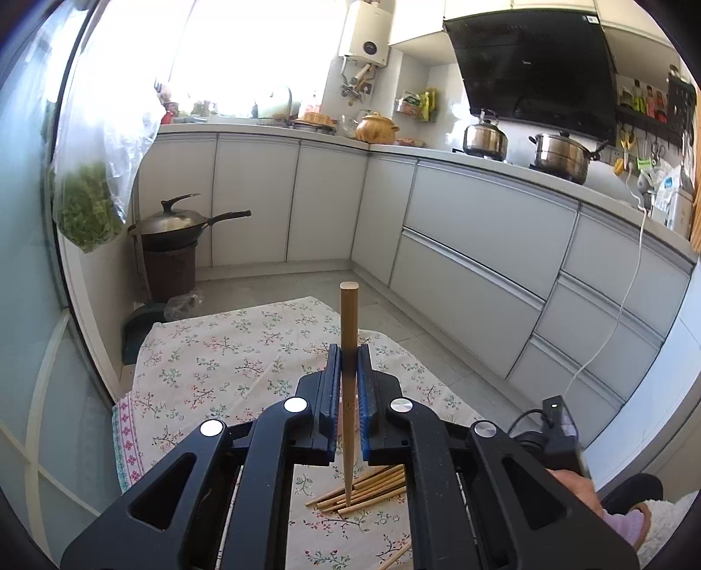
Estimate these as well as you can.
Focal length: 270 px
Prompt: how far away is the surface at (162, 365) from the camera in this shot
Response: Maybe 41.9 cm.

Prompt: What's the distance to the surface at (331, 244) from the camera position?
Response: I'd say 154.5 cm.

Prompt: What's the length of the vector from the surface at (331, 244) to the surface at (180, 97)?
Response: Just about 140.1 cm.

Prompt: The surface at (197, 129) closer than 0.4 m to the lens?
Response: Nope

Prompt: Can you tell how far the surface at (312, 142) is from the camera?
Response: Close to 119.5 cm.

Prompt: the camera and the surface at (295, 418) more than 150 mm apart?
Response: Nope

